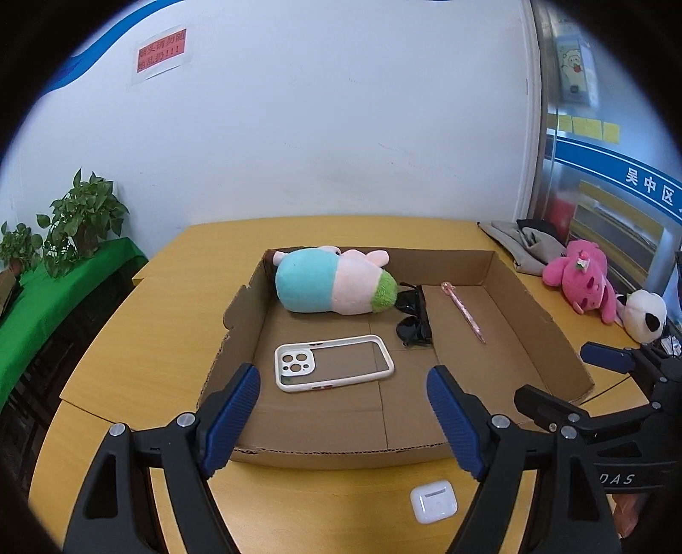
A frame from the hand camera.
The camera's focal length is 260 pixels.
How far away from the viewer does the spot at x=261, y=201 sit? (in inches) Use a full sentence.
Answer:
Looking through the camera, the spot at x=261, y=201 is about 32.9 inches away.
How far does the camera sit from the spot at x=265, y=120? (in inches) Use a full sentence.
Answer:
The camera is separated from the spot at x=265, y=120 by 26.6 inches.
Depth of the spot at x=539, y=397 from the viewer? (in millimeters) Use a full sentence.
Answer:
In camera coordinates, the spot at x=539, y=397 has a depth of 106 millimeters.
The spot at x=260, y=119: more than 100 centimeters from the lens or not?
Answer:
no
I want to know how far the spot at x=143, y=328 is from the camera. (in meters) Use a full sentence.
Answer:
The distance between the lens and the spot at x=143, y=328 is 0.385 meters.
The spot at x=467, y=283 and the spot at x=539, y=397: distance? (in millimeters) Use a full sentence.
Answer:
The Euclidean distance from the spot at x=467, y=283 to the spot at x=539, y=397 measures 426 millimeters.
